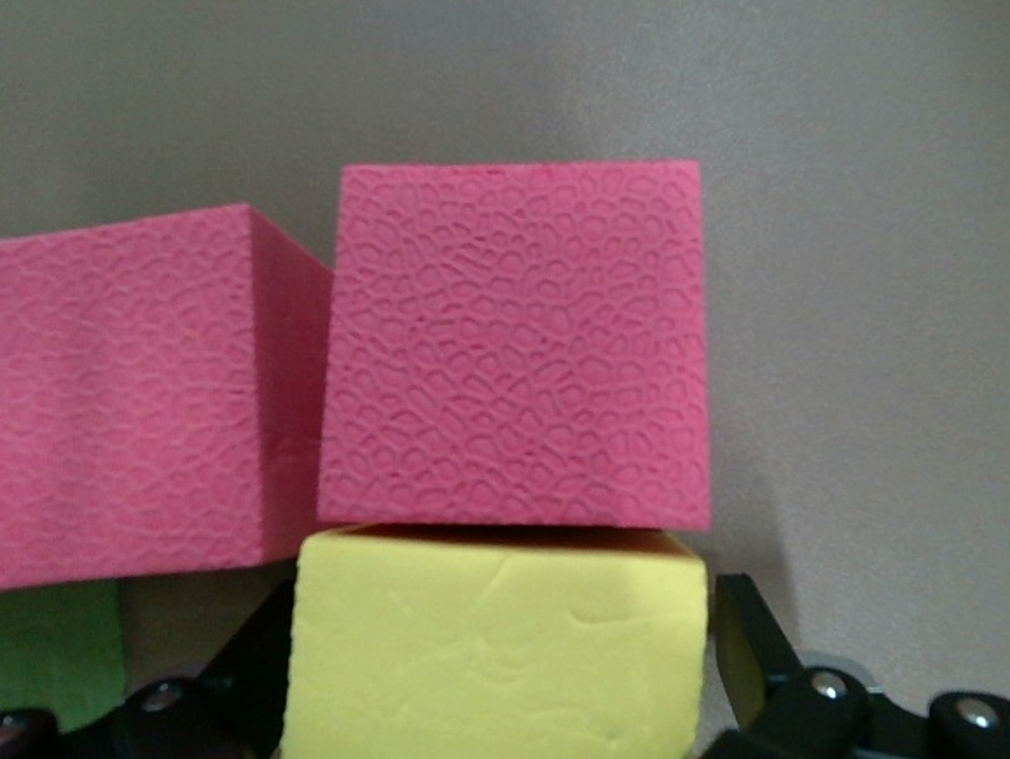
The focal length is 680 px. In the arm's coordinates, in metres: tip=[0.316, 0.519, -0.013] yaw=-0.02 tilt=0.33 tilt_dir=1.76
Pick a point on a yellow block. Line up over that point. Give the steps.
Yellow block: pixel (498, 646)
Where the gripper would land: (518, 590)
Error right in the image ≈ 0.006 m (measured parallel to the ground, though from here the point appears left of the landing spot)
Error up in the image ≈ 0.002 m
Image right, in the arm's axes = (cos(yaw), sin(yaw)) = (cos(-0.02), sin(-0.02)) = (1.000, -0.020)
Image up, in the arm's axes = (-sin(yaw), cos(yaw)) = (0.020, 1.000)
Move = error right × image right + error up × image up = 0.006 × (1.000, -0.020) + 0.002 × (0.020, 1.000) = (0.006, 0.002) m
New position = tip + move = (0.316, 0.519) + (0.006, 0.002) = (0.322, 0.521) m
Distance to move = √(0.006² + 0.002²) = 0.006 m
Lined up to begin with (within 0.02 m)? 0.006 < 0.02, so yes
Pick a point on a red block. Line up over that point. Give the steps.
Red block: pixel (518, 341)
Where the gripper would land: (518, 590)
Error right in the image ≈ 0.008 m
Error up in the image ≈ 0.047 m
Image right, in the arm's axes = (cos(yaw), sin(yaw)) = (cos(-0.02), sin(-0.02)) = (1.000, -0.020)
Image up, in the arm's axes = (-sin(yaw), cos(yaw)) = (0.020, 1.000)
Move = error right × image right + error up × image up = 0.008 × (1.000, -0.020) + 0.047 × (0.020, 1.000) = (0.009, 0.047) m
New position = tip + move = (0.316, 0.519) + (0.009, 0.047) = (0.325, 0.566) m
Distance to move = √(0.009² + 0.047²) = 0.048 m
Lined up to begin with (within 0.02 m)? 0.048 ≥ 0.02, so no
